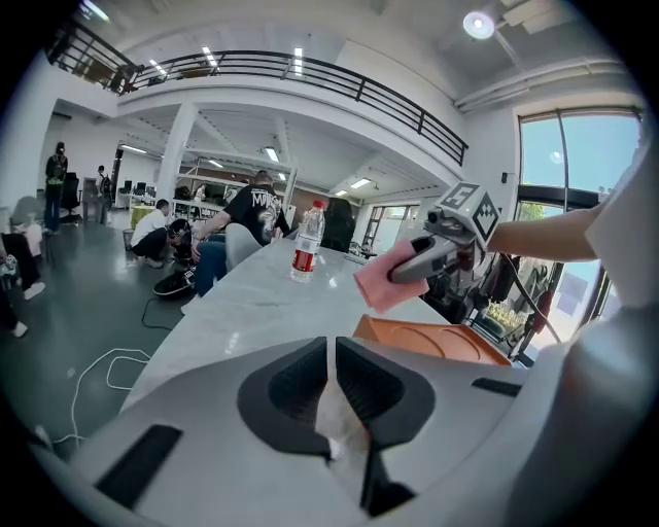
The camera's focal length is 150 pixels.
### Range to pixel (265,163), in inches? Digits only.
80.2

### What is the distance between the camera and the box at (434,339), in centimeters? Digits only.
19.6

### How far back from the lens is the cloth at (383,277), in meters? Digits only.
0.218

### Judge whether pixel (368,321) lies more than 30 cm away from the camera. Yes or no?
No.

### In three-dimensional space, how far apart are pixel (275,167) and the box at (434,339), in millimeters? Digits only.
2778

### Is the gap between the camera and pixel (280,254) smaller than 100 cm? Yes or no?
Yes.

